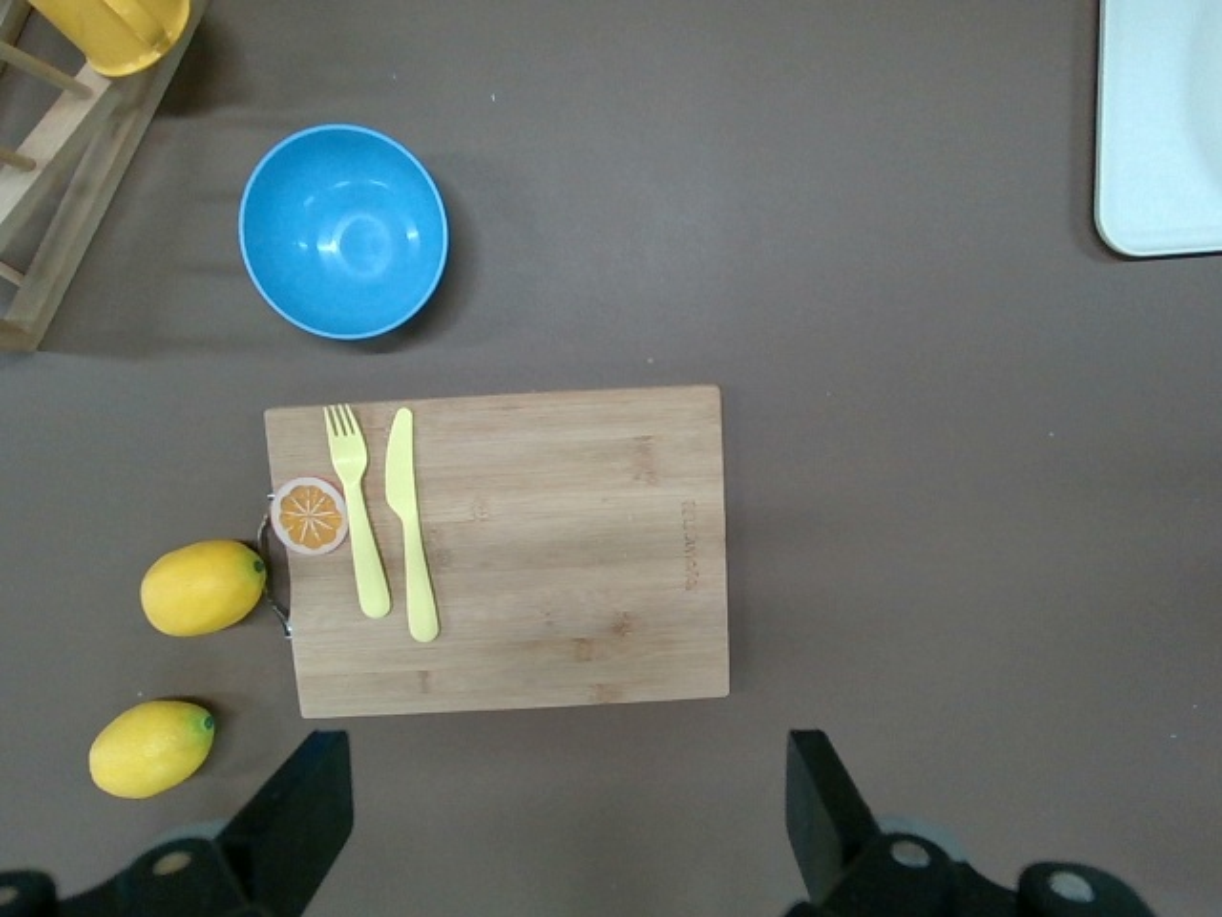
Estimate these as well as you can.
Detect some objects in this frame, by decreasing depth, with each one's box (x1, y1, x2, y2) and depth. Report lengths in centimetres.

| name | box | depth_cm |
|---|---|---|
| wooden cutting board | [265, 386, 729, 718] | 54.8 |
| orange slice | [269, 478, 348, 556] | 53.9 |
| yellow knife | [386, 407, 439, 642] | 53.9 |
| yellow fork | [325, 405, 391, 617] | 53.1 |
| yellow lemon | [88, 699, 216, 799] | 52.3 |
| white tray | [1096, 0, 1222, 256] | 51.9 |
| blue bowl | [239, 124, 449, 340] | 51.5 |
| yellow lemon | [141, 541, 267, 636] | 50.7 |
| wooden rack | [0, 0, 208, 352] | 47.5 |

